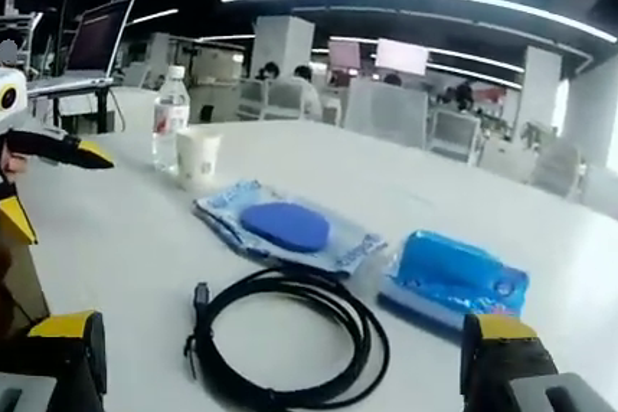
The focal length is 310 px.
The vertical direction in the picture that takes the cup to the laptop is up.
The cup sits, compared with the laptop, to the right in the photo.
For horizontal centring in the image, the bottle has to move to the right.
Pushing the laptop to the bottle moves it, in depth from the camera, closer
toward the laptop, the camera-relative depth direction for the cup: farther
